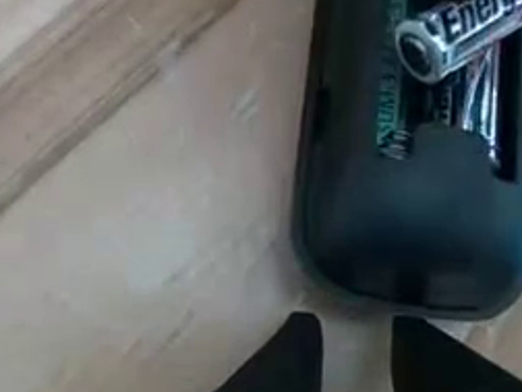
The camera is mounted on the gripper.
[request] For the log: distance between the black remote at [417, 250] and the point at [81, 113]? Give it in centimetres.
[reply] 6
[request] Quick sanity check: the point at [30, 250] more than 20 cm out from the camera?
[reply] No.
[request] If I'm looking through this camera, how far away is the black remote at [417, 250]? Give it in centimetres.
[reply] 10
